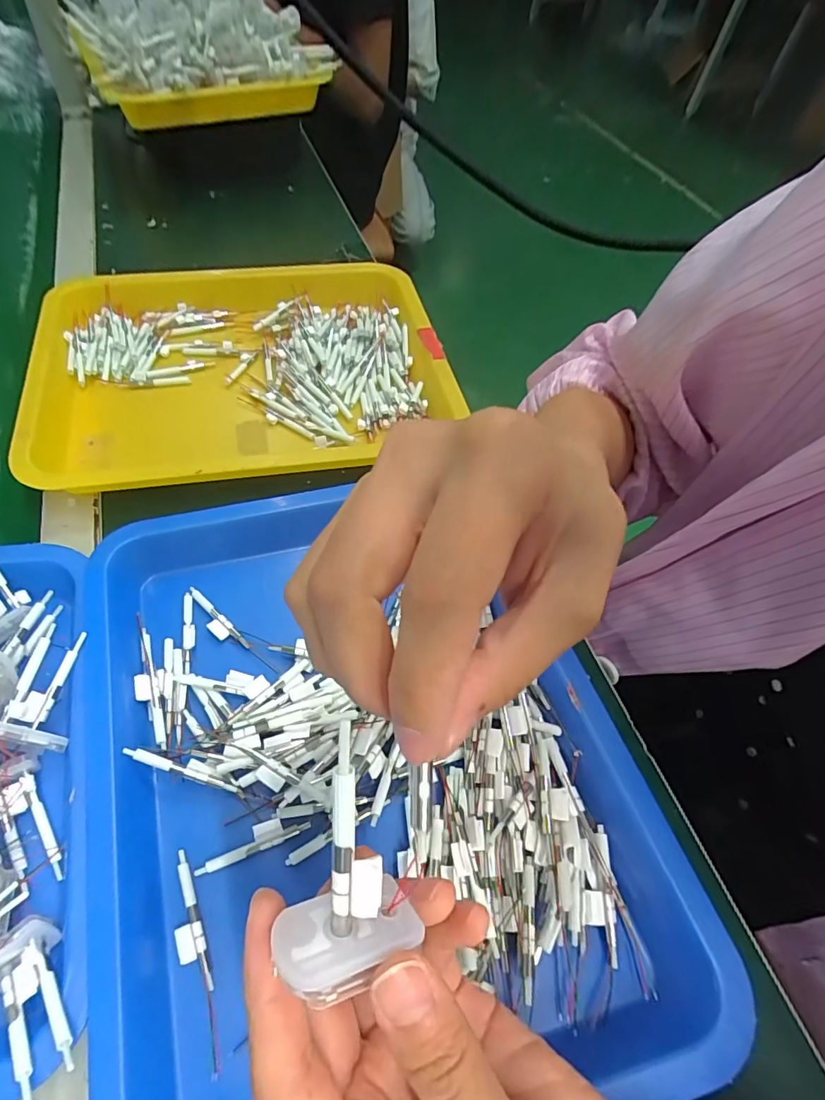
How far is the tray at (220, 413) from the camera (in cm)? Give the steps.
Endpoints: (7, 452), (468, 408)
Real size ≈ 39.7 cm
Size in the image = sqrt((468 - 7)^2 + (452 - 408)^2) = 463 px
Focal length ≈ 490 px
Distance from the camera = focal length * real size / size in the image = 490 * 39.7 / 463 = 42.0 cm
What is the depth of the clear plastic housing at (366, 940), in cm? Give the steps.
Endpoints: (275, 970), (420, 917)
Real size ≈ 3.9 cm
Size in the image = sqrt((420 - 275)^2 + (970 - 917)^2) = 154 px
Distance from the camera = focal length * real size / size in the image = 490 * 3.9 / 154 = 12.4 cm
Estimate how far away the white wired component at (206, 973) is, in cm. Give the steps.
Endpoints: (177, 856), (218, 1075)
Real size ≈ 10.1 cm
Size in the image = sqrt((218 - 177)^2 + (1075 - 856)^2) = 223 px
Distance from the camera = focal length * real size / size in the image = 490 * 10.1 / 223 = 22.2 cm
